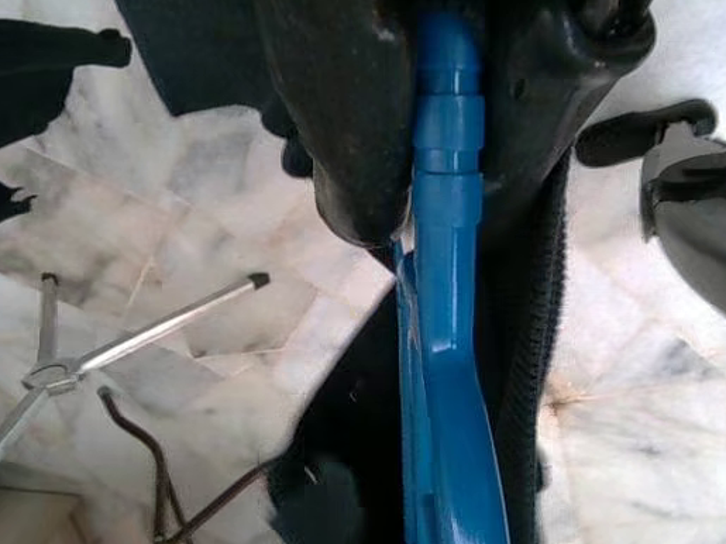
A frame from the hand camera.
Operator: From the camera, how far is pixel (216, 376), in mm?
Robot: Maybe 1171 mm.
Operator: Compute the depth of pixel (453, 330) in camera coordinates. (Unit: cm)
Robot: Roughly 7.0 cm.
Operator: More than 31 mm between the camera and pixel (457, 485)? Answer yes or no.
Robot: Yes
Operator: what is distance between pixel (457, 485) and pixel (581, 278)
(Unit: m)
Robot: Roughly 0.904 m.
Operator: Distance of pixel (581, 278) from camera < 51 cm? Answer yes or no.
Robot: No
